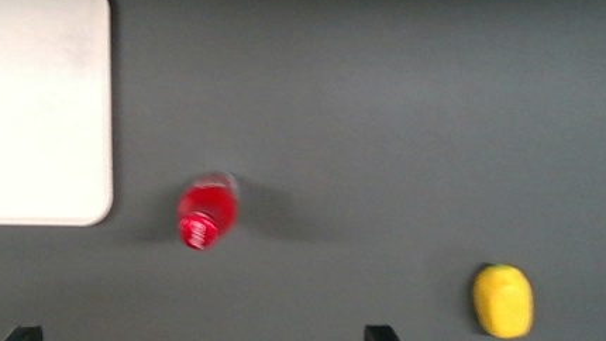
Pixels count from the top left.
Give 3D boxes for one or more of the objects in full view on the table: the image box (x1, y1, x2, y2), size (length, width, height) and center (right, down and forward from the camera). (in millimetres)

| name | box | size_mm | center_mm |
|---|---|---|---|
| red bottle | [178, 172, 238, 249] | [49, 35, 183] | [-85, 30, 500] |
| yellow lemon | [474, 265, 534, 338] | [74, 54, 42] | [209, 137, 618] |

